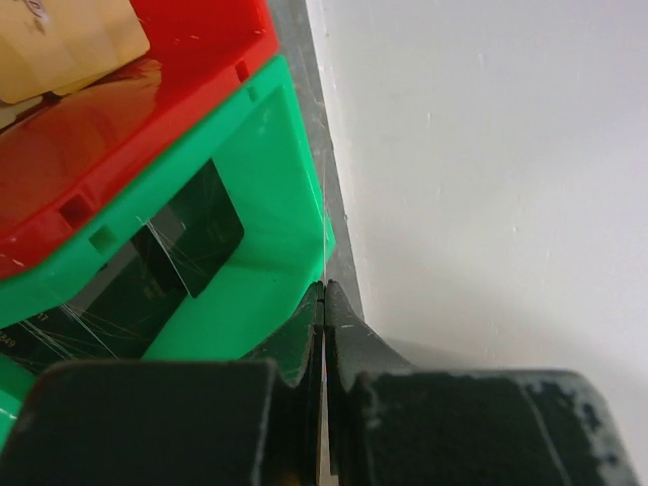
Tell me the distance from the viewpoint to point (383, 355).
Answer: Around 83 millimeters
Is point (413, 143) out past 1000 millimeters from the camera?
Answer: Nope
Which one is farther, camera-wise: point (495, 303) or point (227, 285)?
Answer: Point (495, 303)
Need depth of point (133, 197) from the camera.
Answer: Around 116 millimeters
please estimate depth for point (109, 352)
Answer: Around 193 millimeters
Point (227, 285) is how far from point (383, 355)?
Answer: Around 173 millimeters
